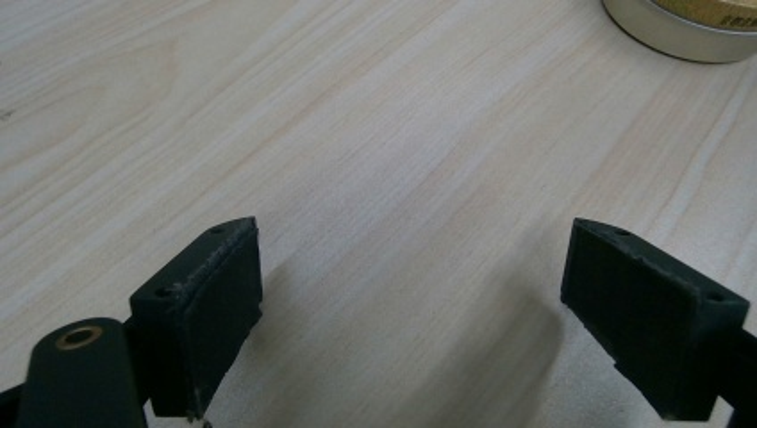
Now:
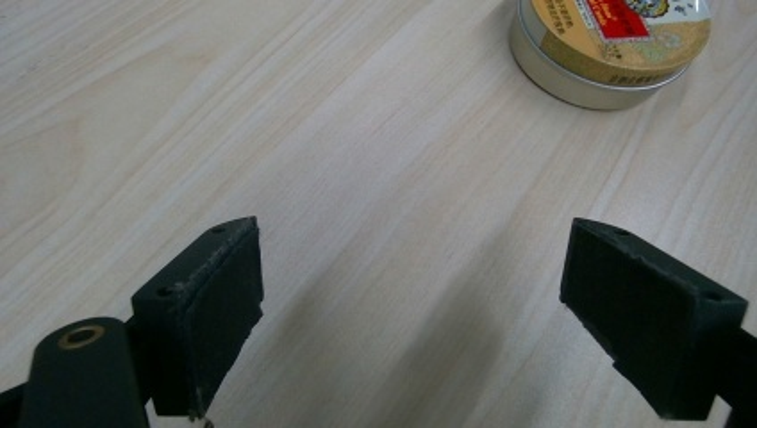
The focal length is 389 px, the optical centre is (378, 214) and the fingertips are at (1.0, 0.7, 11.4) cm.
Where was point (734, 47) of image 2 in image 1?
out of view
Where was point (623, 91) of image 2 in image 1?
[736, 37]
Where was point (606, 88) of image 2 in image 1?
[715, 32]
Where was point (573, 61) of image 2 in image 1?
[680, 2]
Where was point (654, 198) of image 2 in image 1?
out of view
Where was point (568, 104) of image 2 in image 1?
[665, 56]
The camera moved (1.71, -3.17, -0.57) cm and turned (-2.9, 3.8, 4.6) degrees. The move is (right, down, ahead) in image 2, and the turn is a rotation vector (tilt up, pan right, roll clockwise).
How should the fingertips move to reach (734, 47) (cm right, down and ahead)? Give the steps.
Match in image 1: out of view, so can't triangulate
Depth ≈ 17.5 cm
Right of the camera = (x - centre x) · depth / focal length = (734 - 378) · 17.5 / 389 = 16.0 cm
Down from the camera = (y - centre y) · depth / focal length = (47 - 214) · 17.5 / 389 = -7.5 cm
Offset = (right, down, depth) - fingertips = (16.0, -7.5, 17.5) - (1.0, 0.7, 11.4) = (15.0, -8.2, 6.1) cm
Between the fingers? no
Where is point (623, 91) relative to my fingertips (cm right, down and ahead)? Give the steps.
Match in image 1: (736, 37)
Lens distortion: small
With the camera's turn undone = (736, 37) rotated by (2.9, -3.8, -4.6) degrees = (684, -3)
Shift in y = -3 - 91 = -94 px
Pixels from centre = -3 - 214 = -217 px
Depth = (focal length · move down - pixels from centre · move ahead) / shift = (389 · (-3.17) - (-217) · (-0.57)) / (-94) = (-1233.13 - 123.69) / (-94) = -1356.82 / (-94) = 14.4 cm
Right of the camera = (x - centre x) · depth / focal length = (623 - 378) · 14.4 / 389 = 9.1 cm
Down from the camera = (y - centre y) · depth / focal length = (91 - 214) · 14.4 / 389 = -4.6 cm
Offset = (right, down, depth) - fingertips = (9.1, -4.6, 14.4) - (1.0, 0.7, 11.4) = (8.1, -5.3, 3.0) cm
Between the fingers? no
